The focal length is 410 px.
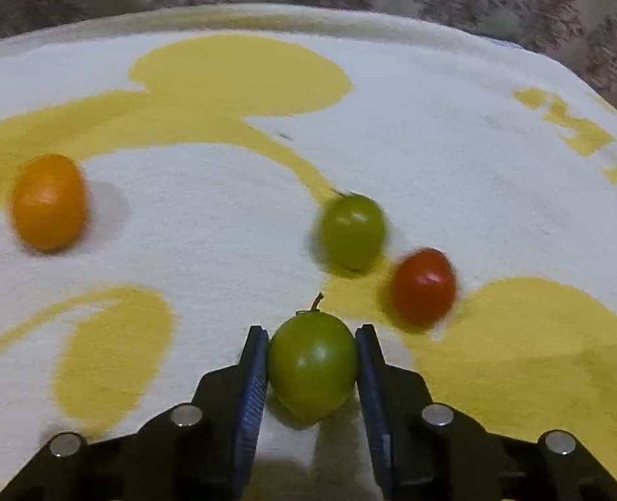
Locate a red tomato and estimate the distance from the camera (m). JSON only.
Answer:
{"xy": [422, 285], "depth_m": 0.140}

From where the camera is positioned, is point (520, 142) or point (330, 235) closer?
point (330, 235)

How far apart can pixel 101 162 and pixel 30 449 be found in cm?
13.9

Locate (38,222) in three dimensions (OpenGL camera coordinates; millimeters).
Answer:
(-107, 10, -135)

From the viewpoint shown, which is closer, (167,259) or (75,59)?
(167,259)

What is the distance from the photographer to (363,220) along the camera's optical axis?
0.153m

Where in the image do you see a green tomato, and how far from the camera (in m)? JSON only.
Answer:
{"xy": [313, 371], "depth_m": 0.111}

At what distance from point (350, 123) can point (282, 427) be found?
172 mm

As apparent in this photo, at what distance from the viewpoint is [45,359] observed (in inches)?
4.77

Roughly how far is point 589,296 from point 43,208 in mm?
250

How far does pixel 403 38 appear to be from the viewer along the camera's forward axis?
31.5 centimetres

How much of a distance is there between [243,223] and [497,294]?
0.379ft

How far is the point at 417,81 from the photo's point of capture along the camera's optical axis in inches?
10.81

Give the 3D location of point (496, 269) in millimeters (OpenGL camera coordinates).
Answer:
(87, -9, -175)

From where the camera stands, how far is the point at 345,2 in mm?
392

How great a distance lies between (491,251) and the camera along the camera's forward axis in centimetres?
18.1

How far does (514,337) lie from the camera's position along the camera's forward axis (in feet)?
0.502

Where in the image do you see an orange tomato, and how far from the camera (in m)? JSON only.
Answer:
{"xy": [49, 202], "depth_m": 0.137}

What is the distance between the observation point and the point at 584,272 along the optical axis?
6.99 inches

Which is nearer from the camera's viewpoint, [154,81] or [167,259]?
[167,259]
